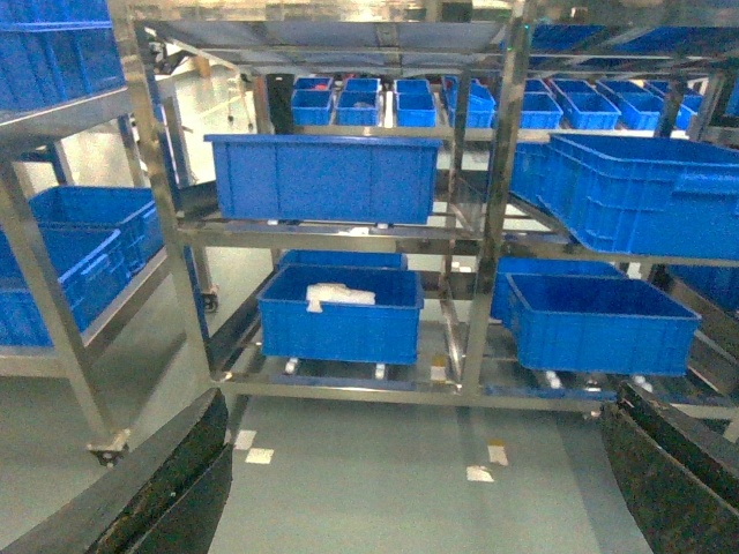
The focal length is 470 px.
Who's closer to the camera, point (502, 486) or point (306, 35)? point (306, 35)
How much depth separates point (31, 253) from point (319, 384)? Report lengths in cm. 24.6 centimeters
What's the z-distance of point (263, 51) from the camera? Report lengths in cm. 104.6 centimeters
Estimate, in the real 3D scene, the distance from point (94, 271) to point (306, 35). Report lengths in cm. 77.8 centimeters
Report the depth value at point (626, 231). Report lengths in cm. 78.8 centimeters
